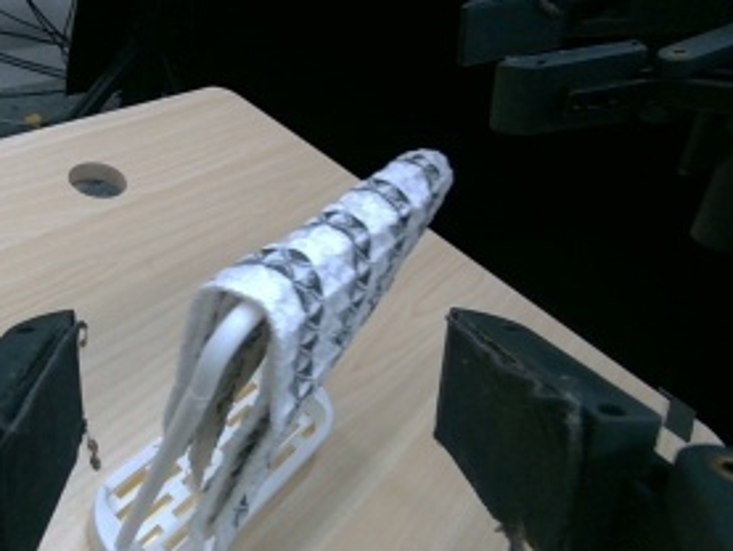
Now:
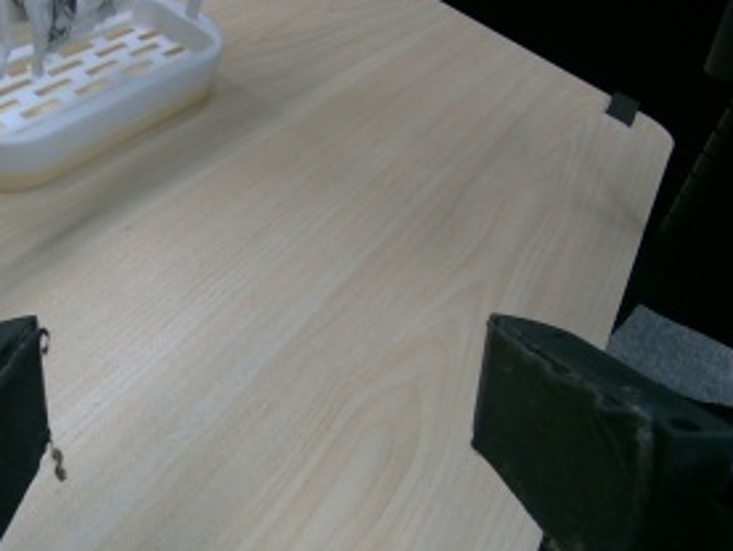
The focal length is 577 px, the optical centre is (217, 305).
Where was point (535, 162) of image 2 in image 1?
hidden
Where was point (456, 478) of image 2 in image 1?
out of view
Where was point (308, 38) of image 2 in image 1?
[396, 357]
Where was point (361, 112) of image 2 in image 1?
[444, 454]
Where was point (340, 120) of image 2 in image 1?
[426, 467]
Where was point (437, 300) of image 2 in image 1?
out of view
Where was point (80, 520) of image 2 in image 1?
out of view
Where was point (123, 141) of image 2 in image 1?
[249, 518]
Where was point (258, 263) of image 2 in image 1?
out of view
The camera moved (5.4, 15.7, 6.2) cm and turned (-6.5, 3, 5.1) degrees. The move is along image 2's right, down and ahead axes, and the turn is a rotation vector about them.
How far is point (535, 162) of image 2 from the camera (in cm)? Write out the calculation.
In image 1: hidden, so can't triangulate
Estimated depth ≈ 35.6 cm
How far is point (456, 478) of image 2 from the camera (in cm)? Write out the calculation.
In image 1: out of view, so can't triangulate
Estimated depth ≈ 20.1 cm
